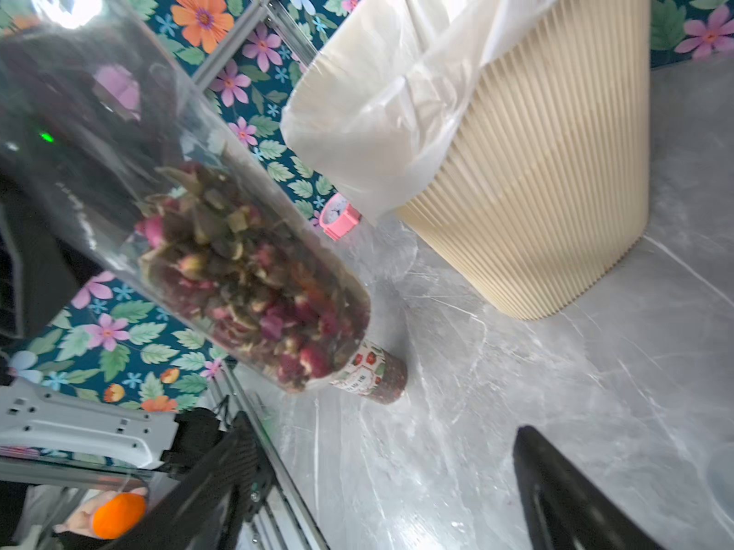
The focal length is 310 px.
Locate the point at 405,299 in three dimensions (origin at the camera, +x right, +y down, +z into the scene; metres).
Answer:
(0.066, 0.036, 0.508)

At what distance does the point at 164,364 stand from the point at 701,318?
3.185ft

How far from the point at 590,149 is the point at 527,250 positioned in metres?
0.079

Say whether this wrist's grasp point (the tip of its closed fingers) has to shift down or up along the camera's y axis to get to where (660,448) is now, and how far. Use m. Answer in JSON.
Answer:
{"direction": "down", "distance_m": 0.081}

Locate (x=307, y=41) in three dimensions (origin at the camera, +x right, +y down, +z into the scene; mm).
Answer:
(-146, -537, 748)

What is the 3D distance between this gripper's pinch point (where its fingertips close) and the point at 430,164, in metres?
0.132

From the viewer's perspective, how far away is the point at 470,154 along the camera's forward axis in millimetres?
176

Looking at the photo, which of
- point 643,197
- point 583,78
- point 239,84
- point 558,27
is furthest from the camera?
point 239,84

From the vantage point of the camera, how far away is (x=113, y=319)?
0.709m

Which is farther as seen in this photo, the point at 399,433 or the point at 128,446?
the point at 128,446

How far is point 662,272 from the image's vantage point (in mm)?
294

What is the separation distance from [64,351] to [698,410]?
3.322 feet

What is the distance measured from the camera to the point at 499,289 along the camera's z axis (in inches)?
11.84

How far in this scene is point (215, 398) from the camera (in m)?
0.771

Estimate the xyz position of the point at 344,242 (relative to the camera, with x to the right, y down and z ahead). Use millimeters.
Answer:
(-49, -73, 726)

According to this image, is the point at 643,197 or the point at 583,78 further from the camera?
the point at 643,197

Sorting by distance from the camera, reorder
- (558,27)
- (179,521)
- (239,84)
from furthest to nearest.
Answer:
(239,84)
(558,27)
(179,521)

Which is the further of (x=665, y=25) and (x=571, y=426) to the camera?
(x=665, y=25)

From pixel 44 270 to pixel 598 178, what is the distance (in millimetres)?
326

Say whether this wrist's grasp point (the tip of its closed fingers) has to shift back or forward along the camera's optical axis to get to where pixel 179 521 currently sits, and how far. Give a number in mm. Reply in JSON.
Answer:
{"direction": "back", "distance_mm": 31}

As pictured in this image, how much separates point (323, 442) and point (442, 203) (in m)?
0.414

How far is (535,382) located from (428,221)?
0.724 ft

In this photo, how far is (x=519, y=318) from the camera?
36.0 cm

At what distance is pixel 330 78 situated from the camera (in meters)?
0.329

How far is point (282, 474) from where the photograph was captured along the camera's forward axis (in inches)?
19.69

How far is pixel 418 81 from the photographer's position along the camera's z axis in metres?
0.140

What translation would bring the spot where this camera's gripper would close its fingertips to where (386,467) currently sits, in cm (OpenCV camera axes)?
(2.2, 17.7, 29.6)
